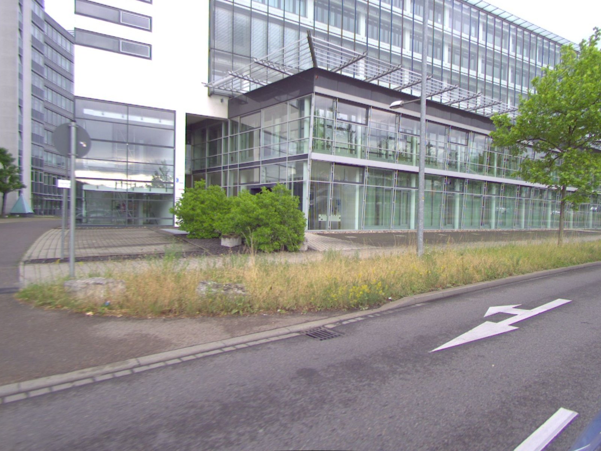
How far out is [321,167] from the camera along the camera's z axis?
24014 millimetres

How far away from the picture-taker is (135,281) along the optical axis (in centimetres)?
635

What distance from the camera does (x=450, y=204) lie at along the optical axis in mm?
29602

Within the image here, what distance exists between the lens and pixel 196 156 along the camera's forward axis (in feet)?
103

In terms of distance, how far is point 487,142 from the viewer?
98.1 feet

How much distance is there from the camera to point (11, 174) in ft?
148

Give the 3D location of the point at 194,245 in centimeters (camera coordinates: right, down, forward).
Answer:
(-405, 72, 1442)

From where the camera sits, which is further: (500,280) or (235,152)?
(235,152)

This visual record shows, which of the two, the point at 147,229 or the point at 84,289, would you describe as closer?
the point at 84,289

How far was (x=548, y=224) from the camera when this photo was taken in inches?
1483

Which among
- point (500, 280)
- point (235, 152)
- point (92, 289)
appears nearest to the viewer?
point (92, 289)

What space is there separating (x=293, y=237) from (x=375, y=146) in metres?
11.8

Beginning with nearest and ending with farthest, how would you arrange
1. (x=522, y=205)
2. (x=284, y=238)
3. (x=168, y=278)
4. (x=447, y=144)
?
(x=168, y=278)
(x=284, y=238)
(x=447, y=144)
(x=522, y=205)

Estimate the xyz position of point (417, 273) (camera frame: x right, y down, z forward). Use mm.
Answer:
(2661, 1060, 8399)

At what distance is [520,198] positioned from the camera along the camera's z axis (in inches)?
1280

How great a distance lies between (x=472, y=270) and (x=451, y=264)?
1.81 ft

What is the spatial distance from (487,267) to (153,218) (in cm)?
2133

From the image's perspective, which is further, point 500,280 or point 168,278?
point 500,280

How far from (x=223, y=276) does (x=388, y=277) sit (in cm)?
340

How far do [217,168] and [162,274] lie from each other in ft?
71.7

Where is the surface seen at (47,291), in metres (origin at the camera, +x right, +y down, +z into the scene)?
(-4.10, 1.04, 6.27)

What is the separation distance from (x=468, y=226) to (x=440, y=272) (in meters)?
24.2

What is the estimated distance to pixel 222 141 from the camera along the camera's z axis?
27604 mm
